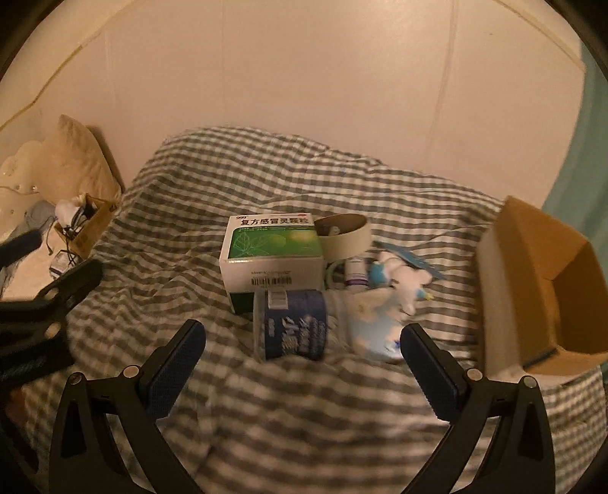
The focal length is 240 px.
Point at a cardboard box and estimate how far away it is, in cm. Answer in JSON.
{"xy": [266, 251], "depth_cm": 19.6}
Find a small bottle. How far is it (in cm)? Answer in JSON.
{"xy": [304, 323], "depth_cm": 17.2}
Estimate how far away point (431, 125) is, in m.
0.309
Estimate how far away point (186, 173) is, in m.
0.324
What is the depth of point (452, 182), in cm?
32.9
